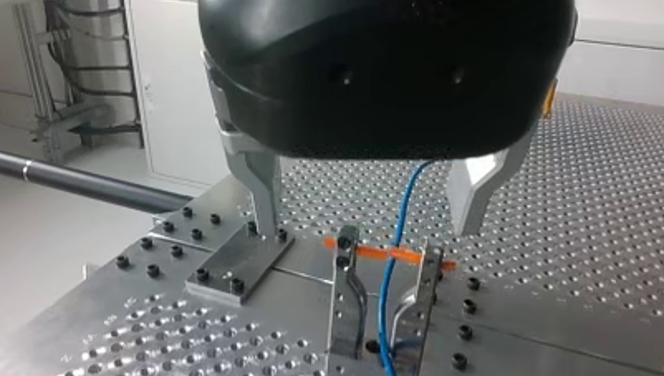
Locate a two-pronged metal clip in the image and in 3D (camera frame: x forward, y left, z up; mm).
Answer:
[346,290], at (164, -5, -34)

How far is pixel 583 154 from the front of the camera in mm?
680

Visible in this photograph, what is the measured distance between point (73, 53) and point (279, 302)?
2.256 metres

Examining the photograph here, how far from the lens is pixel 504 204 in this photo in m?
0.540

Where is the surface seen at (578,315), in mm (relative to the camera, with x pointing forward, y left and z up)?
(384, -188, -97)

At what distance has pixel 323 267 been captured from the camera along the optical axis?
0.421 m

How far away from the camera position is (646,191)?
0.586 m

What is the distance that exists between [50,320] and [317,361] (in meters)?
0.189

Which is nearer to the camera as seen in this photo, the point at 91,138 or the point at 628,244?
the point at 628,244

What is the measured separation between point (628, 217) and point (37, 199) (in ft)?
6.794

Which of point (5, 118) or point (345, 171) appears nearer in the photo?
point (345, 171)

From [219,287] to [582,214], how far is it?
380 mm

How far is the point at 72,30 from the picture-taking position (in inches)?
85.63

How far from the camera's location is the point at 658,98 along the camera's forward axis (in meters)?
1.253

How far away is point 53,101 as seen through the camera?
89.58 inches

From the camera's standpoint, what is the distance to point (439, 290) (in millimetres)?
402

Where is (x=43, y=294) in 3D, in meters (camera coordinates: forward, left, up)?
(1.502, 0.862, -0.317)

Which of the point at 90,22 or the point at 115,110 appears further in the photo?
the point at 115,110
